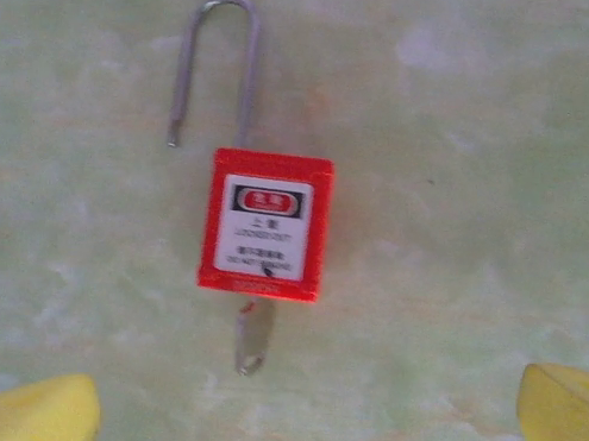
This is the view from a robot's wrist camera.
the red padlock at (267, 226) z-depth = 0.145 m.
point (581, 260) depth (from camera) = 0.157 m.
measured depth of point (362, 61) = 0.165 m.
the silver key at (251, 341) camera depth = 0.164 m.
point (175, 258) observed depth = 0.168 m.
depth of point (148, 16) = 0.172 m.
